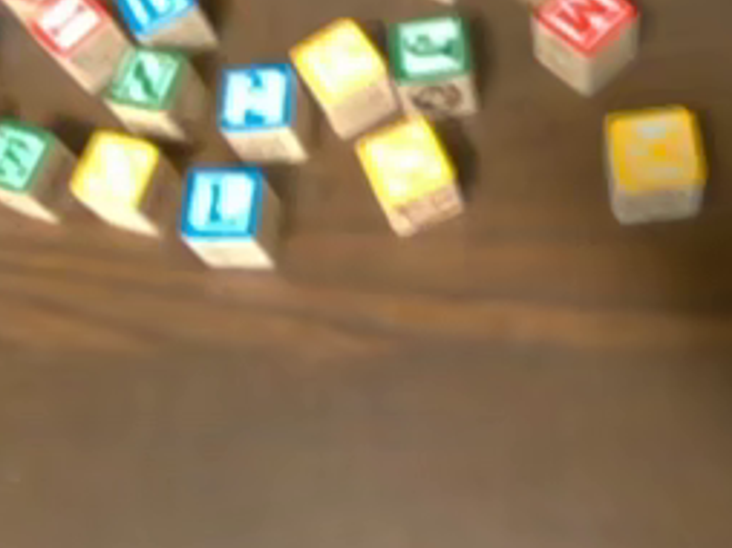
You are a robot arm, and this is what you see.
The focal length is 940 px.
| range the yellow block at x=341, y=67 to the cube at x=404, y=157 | 51 millimetres |
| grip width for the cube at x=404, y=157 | 31 millimetres |
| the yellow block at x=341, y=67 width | 31 millimetres |
